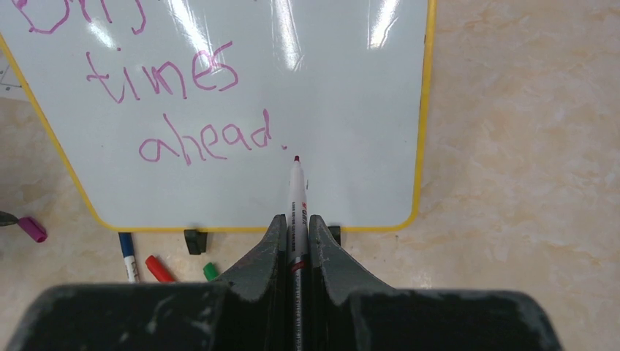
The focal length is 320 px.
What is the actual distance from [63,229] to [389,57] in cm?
42.4

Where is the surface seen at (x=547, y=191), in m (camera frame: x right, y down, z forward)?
(0.251, 0.014, 0.331)

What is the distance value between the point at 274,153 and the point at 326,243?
192mm

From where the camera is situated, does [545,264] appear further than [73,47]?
Yes

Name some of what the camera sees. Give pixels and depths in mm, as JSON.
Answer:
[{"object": "white marker", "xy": [297, 190], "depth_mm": 160}, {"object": "board", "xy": [350, 110], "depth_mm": 259}]

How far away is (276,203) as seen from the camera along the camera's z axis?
0.31m

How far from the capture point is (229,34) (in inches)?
9.43

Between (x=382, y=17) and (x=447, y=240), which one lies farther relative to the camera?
(x=447, y=240)

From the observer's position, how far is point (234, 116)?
27.2cm

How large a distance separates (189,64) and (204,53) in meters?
0.02

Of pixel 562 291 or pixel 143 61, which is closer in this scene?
pixel 143 61

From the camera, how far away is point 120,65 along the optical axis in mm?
262

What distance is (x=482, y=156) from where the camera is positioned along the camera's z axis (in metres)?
0.35

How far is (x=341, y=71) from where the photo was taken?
0.799 feet

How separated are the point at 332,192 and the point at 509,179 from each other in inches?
7.85

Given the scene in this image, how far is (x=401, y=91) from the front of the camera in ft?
0.81

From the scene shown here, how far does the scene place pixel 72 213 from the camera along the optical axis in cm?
39.2

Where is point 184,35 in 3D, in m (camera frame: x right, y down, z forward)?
(-0.098, -0.111, 0.244)
